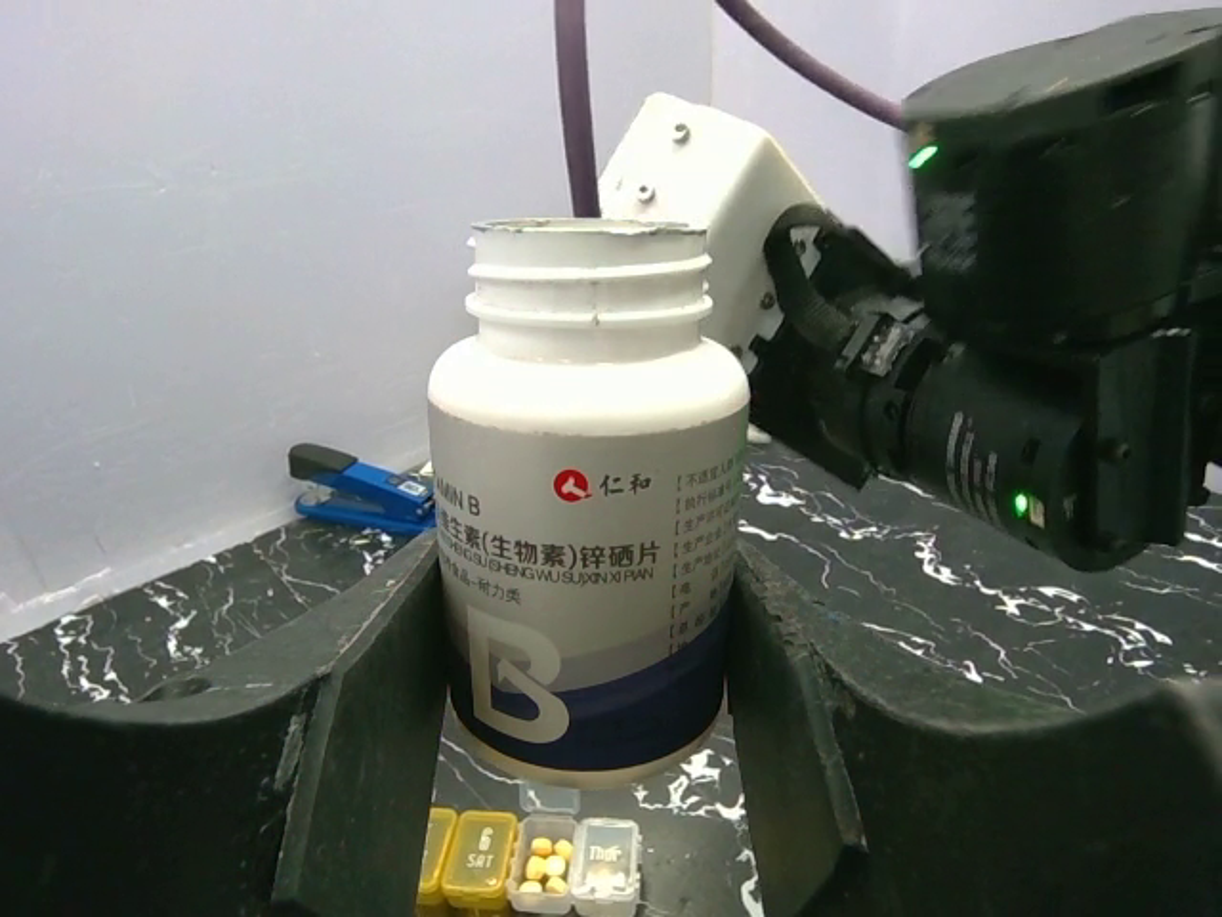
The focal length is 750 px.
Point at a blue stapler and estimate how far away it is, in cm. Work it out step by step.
Pixel: (350, 491)
Edges: (351, 523), (368, 464)
Span in pixels = sqrt((368 - 351)**2 + (523 - 464)**2) = 61 px
Real span ~ 5.4 cm
Distance from the camera = focal length * real span / span in pixels = 750 * 5.4 / 61 = 66.4 cm
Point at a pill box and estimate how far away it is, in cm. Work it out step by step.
Pixel: (482, 849)
Edges: (448, 859), (509, 867)
Span in pixels = sqrt((509 - 448)**2 + (867 - 859)**2) = 62 px
Real span ~ 2.8 cm
Distance from the camera = focal length * real span / span in pixels = 750 * 2.8 / 62 = 33.9 cm
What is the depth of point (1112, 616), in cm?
48.0
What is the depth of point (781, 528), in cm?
59.8
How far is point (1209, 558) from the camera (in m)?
0.526
